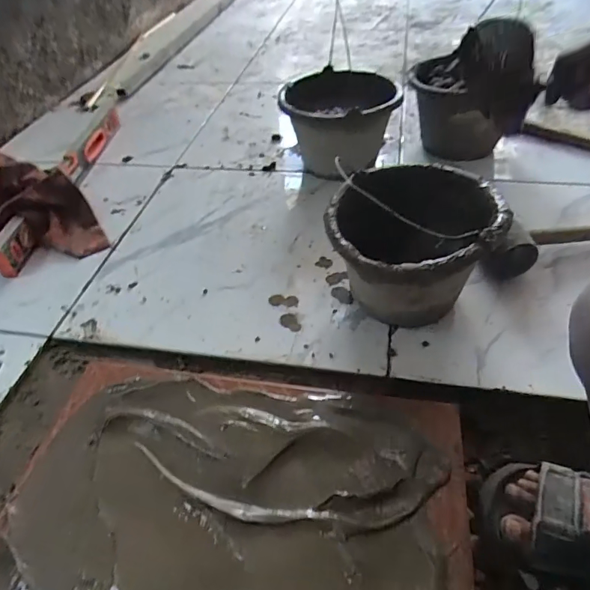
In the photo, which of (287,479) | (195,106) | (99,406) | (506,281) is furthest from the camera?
(195,106)

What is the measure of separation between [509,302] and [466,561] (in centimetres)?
37.4

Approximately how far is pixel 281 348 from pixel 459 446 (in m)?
0.260

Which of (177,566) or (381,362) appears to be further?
(381,362)

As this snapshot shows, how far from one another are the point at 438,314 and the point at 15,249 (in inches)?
27.93

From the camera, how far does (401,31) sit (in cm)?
161.3

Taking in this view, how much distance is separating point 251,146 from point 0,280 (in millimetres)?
611

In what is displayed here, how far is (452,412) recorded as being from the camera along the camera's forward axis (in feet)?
1.806

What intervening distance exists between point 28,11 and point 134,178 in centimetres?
62.1

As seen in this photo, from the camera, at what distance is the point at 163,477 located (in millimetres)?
501

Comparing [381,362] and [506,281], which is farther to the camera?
[506,281]

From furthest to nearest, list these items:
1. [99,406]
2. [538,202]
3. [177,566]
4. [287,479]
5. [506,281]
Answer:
[538,202]
[506,281]
[99,406]
[287,479]
[177,566]

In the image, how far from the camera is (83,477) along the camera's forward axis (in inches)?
20.02

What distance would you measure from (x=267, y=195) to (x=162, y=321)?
1.199 ft

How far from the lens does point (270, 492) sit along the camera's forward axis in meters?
0.487

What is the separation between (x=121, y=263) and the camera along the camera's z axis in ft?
2.584

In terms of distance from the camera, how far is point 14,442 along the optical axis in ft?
1.860

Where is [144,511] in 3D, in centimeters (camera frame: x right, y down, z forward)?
(-16.0, 22.9, 47.6)

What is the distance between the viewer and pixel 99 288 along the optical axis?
29.67 inches

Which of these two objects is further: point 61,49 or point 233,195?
point 61,49

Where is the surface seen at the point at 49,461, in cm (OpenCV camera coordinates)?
(-28.6, 19.4, 52.3)

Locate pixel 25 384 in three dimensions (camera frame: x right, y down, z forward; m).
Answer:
(-0.375, 0.125, 0.625)

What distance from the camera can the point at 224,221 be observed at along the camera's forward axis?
875 mm
